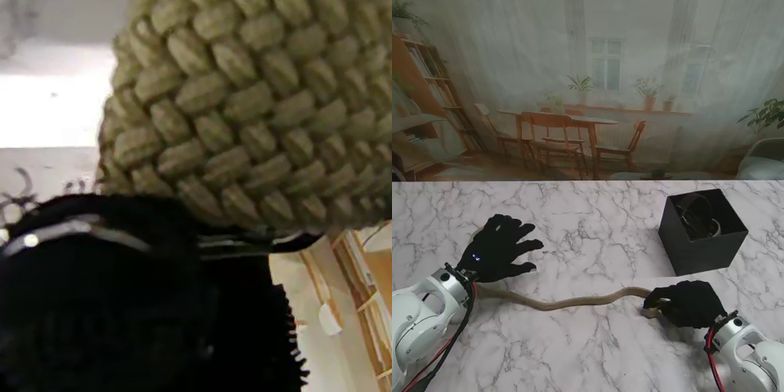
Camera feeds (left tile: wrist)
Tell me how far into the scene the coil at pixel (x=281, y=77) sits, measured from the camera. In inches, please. Roughly 3 inches.
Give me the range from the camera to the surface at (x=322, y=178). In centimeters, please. Estimated at 8 centimeters.
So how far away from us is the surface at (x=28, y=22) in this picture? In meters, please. Looks like 0.10 meters.
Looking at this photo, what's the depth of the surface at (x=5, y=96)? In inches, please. About 5 inches from the camera.
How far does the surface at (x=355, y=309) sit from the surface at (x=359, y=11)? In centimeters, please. Roughly 97 centimeters.
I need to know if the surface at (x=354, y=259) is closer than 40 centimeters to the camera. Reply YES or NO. NO
